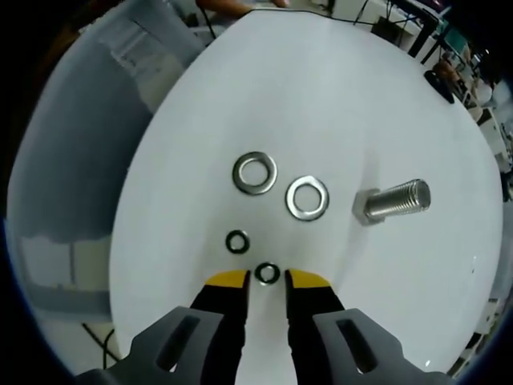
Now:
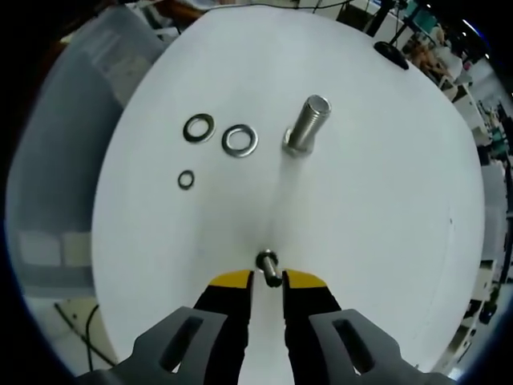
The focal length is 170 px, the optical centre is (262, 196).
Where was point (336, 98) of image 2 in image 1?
[404, 147]
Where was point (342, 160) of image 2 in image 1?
[405, 226]
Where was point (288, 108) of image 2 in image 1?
[362, 159]
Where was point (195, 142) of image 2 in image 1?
[248, 192]
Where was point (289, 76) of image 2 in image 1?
[360, 112]
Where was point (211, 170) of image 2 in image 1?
[269, 234]
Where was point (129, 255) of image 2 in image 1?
[156, 304]
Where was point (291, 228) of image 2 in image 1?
[346, 300]
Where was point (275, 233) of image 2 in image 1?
hidden
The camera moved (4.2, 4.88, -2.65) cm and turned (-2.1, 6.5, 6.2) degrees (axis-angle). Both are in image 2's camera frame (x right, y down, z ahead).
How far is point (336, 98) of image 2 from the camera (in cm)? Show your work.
Match in image 1: (404, 147)
Lens distortion: too large to triangulate
Depth by eye ≈ 17.5 cm
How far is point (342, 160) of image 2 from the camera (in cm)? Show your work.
Match in image 1: (405, 226)
Lens distortion: too large to triangulate
Depth by eye ≈ 16.3 cm
